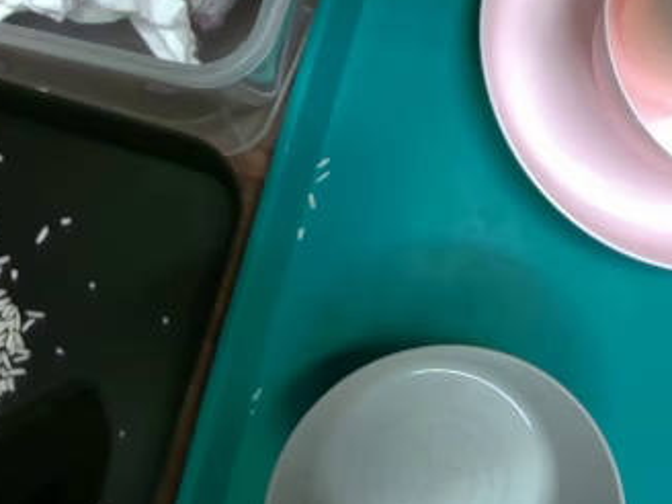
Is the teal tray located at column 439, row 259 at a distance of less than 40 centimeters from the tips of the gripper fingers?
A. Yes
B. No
A

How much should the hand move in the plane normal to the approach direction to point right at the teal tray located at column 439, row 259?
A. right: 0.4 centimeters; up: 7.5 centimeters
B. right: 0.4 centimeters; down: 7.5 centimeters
B

